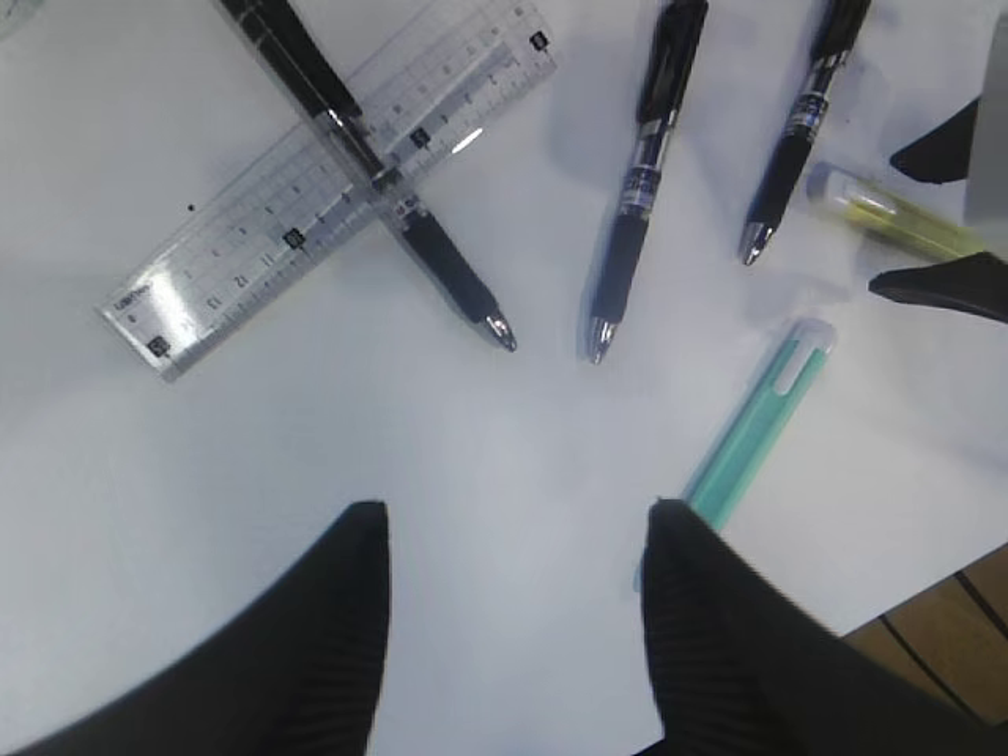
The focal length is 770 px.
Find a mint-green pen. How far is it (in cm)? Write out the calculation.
Location: (755, 426)
Opposite edges: (742, 407), (780, 432)
Span in the image = sqrt((780 - 742)^2 + (432 - 407)^2) = 45 px
Physical span: about 1.7 cm
Distance from the camera = focal length * physical span / span in the image = 770 * 1.7 / 45 = 29.1 cm
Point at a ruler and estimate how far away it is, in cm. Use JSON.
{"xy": [333, 181], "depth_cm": 23.8}
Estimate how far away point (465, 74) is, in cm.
24.8
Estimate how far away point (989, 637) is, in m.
0.37
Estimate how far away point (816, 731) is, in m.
0.06
